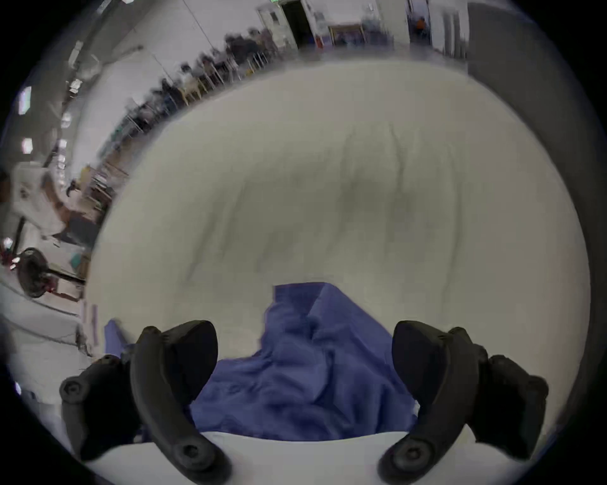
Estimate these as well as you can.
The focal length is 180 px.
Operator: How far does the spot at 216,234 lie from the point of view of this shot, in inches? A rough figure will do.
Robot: The camera is 11 inches from the spot at 216,234.
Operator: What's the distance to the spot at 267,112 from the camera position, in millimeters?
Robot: Roughly 429 millimeters from the viewpoint.
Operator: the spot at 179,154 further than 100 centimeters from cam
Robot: no
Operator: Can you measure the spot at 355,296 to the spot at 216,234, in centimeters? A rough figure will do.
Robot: roughly 24 centimeters
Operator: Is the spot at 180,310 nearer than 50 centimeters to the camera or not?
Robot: yes
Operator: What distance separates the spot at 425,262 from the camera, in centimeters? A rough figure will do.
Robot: That's 18 centimeters.
